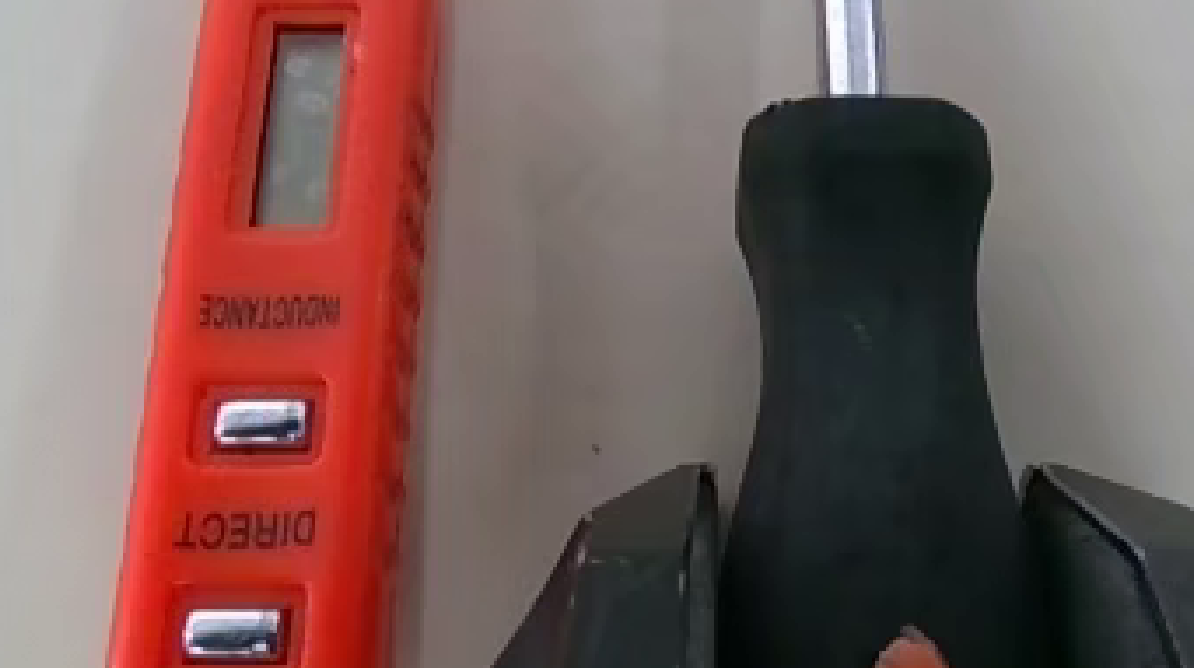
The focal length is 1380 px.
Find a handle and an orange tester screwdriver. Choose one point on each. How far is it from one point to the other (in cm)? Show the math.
Handle: at (873, 529), depth ≈ 8.3 cm
Orange tester screwdriver: at (250, 648), depth ≈ 8.3 cm
Offset in the image plane ≈ 3.8 cm
Depth offset = 8.3 − 8.3 = 0.0 cm
Straight-line distance = √(offset in the image plane² + depth offset²) = √(3.8² + 0.0²) = 3.8 cm
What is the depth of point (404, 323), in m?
0.094
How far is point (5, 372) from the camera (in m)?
0.100
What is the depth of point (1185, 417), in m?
0.106
